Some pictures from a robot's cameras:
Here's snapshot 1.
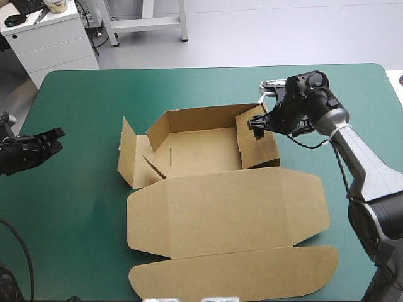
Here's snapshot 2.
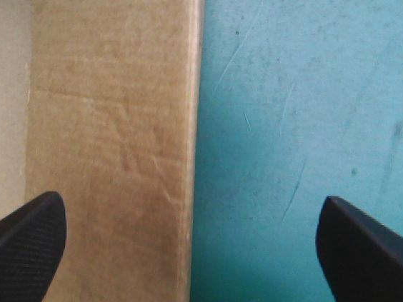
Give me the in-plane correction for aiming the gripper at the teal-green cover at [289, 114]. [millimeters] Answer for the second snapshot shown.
right by 63; up by 0
